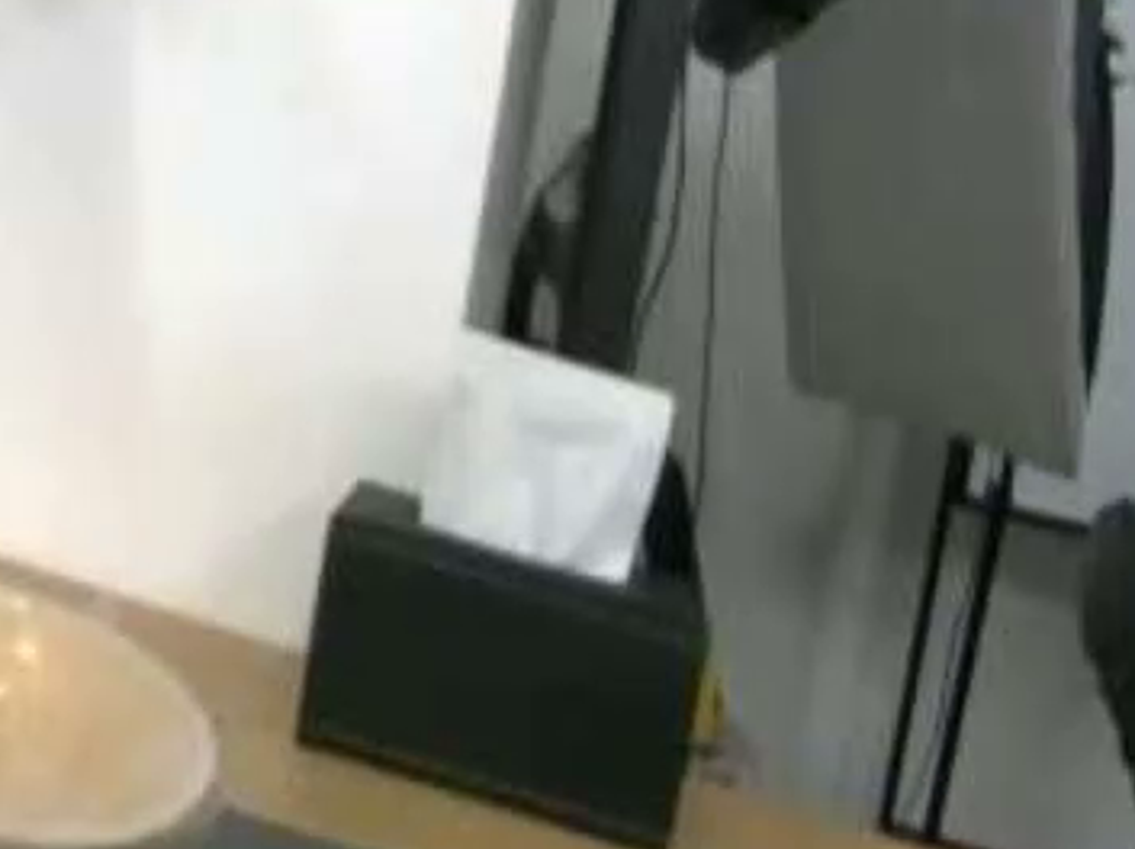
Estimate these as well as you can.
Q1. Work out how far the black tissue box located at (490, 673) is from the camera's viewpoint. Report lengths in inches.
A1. Close to 30.8 inches.

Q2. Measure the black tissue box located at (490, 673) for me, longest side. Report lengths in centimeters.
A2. 19.1 centimeters or so.

